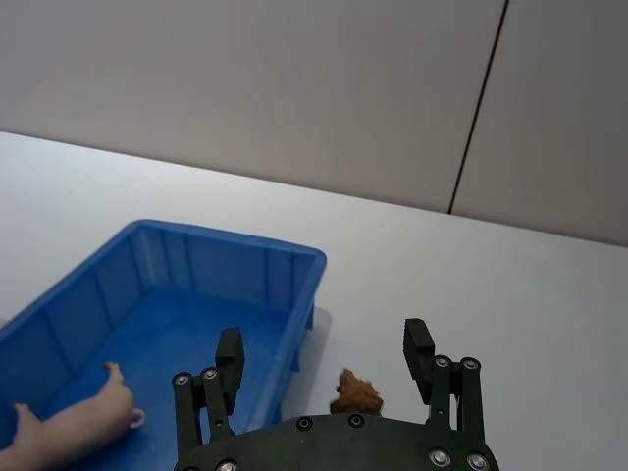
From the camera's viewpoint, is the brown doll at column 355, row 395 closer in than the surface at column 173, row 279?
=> Yep.
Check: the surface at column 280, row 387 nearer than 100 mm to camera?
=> Nope.
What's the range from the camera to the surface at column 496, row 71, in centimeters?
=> 43 cm.
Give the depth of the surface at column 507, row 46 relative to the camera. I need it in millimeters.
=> 418 mm.
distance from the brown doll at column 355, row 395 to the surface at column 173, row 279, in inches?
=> 9 in.
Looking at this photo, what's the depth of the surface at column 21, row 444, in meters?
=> 0.22 m.
